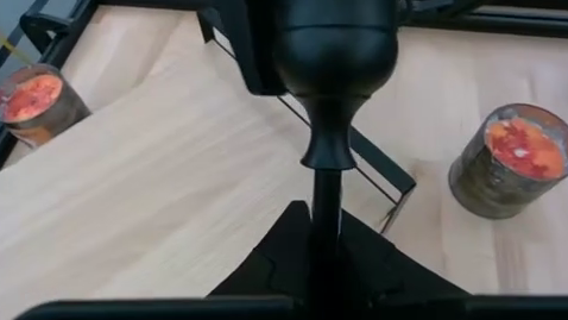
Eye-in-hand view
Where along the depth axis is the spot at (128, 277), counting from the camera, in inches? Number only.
8.8
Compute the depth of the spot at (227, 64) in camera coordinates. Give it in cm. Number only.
30.3
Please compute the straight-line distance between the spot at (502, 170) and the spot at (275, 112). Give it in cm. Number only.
19.6
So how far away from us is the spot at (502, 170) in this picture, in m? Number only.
0.322
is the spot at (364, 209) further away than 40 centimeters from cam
No.
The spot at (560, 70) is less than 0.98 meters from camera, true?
Yes.
